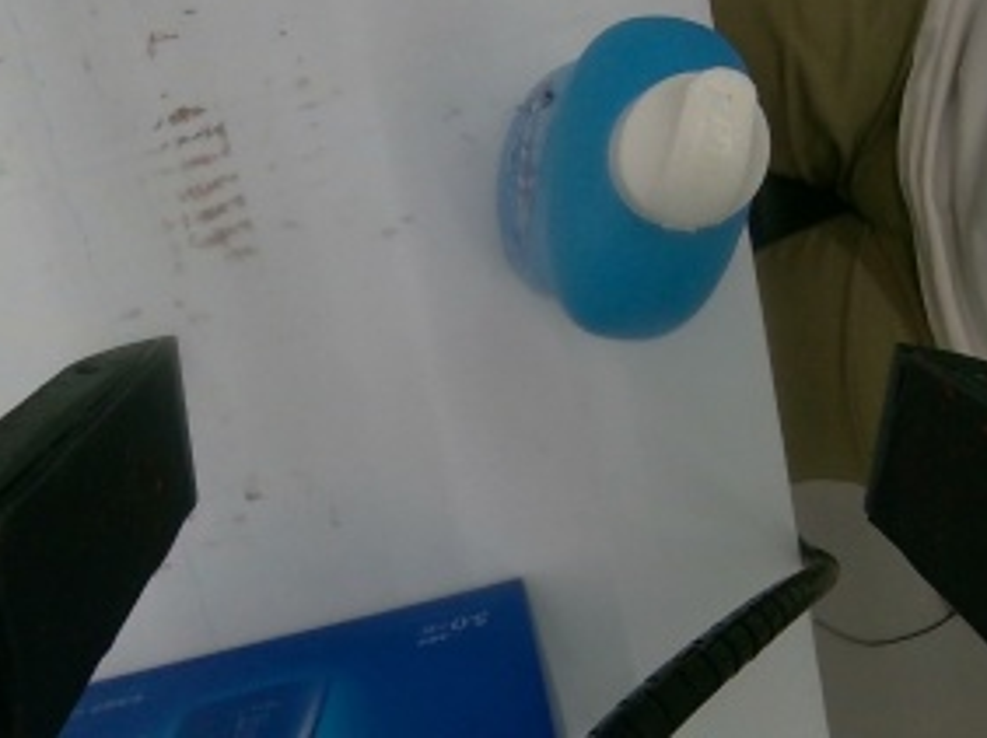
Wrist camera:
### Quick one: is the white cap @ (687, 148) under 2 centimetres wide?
no

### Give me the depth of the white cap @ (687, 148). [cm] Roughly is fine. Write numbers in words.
sixteen centimetres

